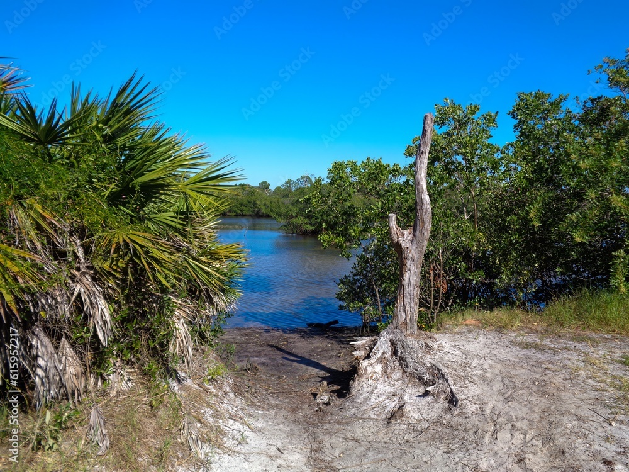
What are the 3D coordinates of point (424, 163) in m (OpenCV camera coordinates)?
(1.73, -1.14, 7.41)

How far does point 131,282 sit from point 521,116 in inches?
374

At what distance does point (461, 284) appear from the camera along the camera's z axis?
11367 millimetres

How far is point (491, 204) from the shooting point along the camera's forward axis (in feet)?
35.0

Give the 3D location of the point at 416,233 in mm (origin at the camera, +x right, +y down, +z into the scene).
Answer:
(1607, -45, 7391)

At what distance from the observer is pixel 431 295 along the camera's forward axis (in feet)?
33.6

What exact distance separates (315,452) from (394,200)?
5.80 meters

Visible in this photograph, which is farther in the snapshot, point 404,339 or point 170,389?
point 404,339

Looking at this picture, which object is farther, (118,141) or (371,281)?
(371,281)

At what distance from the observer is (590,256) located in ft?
31.6

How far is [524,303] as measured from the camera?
10281mm

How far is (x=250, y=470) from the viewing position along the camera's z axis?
4859 mm

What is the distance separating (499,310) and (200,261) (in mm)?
5924

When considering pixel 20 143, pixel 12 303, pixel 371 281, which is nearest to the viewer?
pixel 12 303

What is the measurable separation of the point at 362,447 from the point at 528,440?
1.80m

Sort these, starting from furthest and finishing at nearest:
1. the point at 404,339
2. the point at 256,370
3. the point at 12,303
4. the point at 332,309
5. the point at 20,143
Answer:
the point at 332,309 → the point at 256,370 → the point at 404,339 → the point at 20,143 → the point at 12,303

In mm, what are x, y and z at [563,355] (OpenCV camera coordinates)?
(3606, 1737, 6812)

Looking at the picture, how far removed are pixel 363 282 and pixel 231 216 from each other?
57145mm

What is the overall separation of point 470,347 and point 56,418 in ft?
18.2

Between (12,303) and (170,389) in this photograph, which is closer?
(12,303)

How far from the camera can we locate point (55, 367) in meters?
4.51

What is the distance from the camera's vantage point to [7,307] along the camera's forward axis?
4133 millimetres

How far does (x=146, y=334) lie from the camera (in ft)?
18.1
